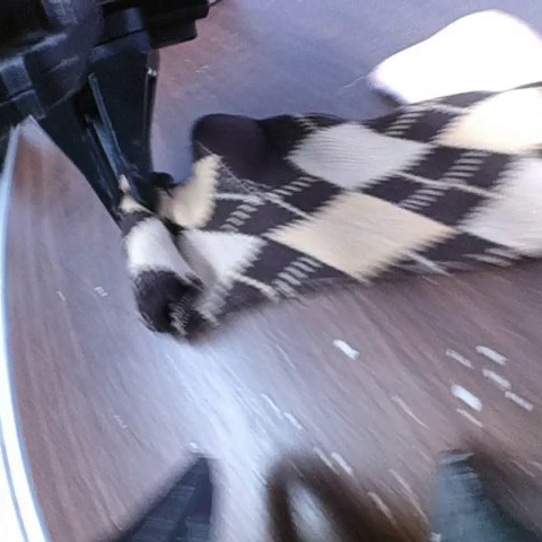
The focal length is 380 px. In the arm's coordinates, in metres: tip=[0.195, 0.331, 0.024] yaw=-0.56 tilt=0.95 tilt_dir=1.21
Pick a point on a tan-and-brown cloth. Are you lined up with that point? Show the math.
Tan-and-brown cloth: at (296, 206)
Where the gripper would land if lowered vertically: (338, 471)
Error right in the picture ≈ -0.011 m
Error up in the picture ≈ 0.092 m
Picture right, in the arm's axes = (cos(yaw), sin(yaw)) = (cos(-0.56), sin(-0.56)) = (0.847, -0.531)
Picture up, in the arm's axes = (-sin(yaw), cos(yaw)) = (0.531, 0.847)
Move = error right * picture right + error up * picture up = -0.011 * (0.847, -0.531) + 0.092 * (0.531, 0.847) = (0.040, 0.084) m
New position = tip + move = (0.195, 0.331) + (0.040, 0.084) = (0.235, 0.415) m
Distance to move = sqrt(0.040^2 + 0.084^2) = 0.093 m
Lined up (within 0.02 m)? 0.093 >= 0.02, so no
